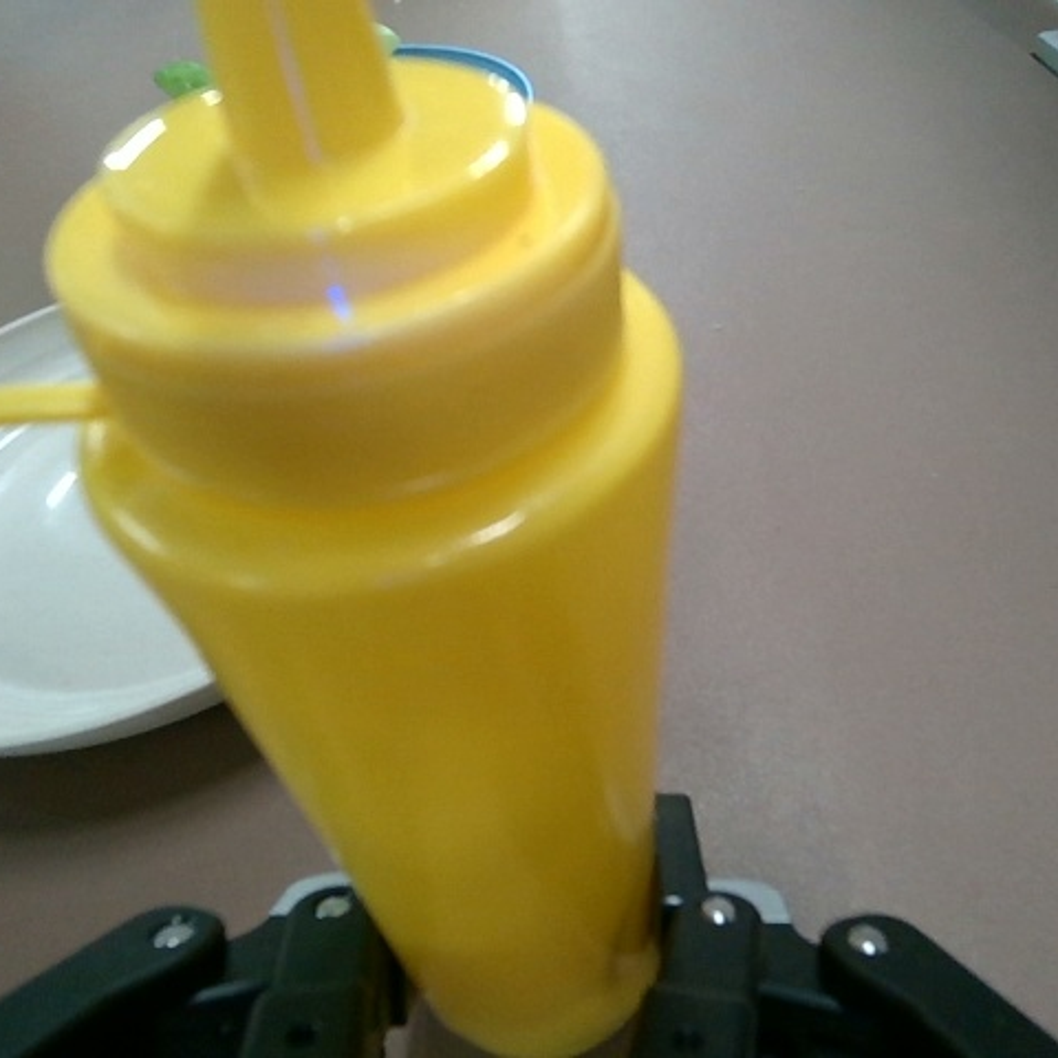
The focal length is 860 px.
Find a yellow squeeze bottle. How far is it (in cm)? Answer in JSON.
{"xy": [380, 441], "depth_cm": 5.6}
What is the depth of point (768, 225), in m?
0.347
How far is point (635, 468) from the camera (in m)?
0.067
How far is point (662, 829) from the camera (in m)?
0.142
